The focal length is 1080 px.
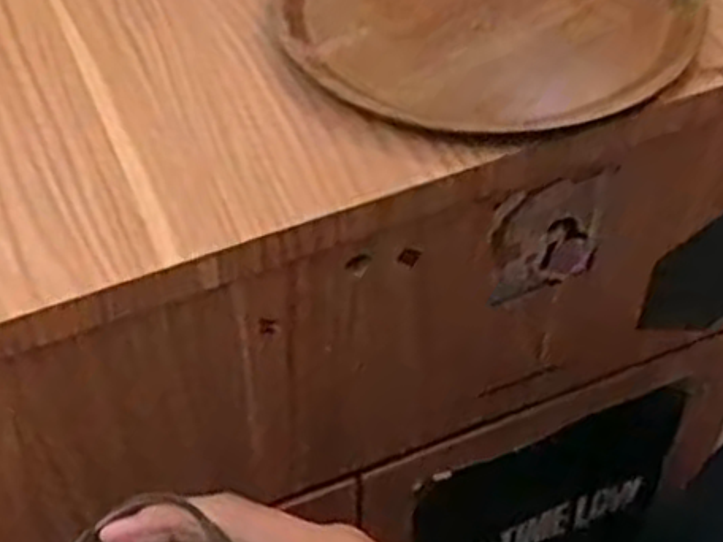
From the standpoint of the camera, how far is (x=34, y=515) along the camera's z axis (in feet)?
2.48

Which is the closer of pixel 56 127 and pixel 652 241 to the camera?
pixel 56 127

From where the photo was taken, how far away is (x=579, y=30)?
2.427 ft

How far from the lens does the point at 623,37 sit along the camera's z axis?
0.74 meters

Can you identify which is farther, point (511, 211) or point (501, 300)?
point (501, 300)

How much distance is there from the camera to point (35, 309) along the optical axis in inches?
23.72

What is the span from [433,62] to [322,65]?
0.07 metres

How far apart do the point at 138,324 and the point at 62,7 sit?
0.28 meters

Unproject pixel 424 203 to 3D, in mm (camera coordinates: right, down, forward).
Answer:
(38, -42, 674)

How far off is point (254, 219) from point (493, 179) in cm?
15.5

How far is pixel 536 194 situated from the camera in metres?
0.72

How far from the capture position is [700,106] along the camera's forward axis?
2.347 feet

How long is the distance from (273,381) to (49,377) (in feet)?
0.55

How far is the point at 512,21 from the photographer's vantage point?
75.1 cm

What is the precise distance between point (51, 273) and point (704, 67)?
435 millimetres

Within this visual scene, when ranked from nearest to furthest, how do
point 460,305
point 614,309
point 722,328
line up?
point 460,305 < point 614,309 < point 722,328

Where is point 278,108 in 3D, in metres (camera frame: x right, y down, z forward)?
(-0.055, -0.107, 0.705)

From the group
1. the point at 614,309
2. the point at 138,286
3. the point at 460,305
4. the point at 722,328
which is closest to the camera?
the point at 138,286

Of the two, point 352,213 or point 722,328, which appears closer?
point 352,213

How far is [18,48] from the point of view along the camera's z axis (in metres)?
0.76

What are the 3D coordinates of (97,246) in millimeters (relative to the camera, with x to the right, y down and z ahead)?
(-158, -15, 636)

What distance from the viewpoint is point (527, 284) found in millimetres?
803

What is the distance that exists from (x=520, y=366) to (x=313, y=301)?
240 millimetres
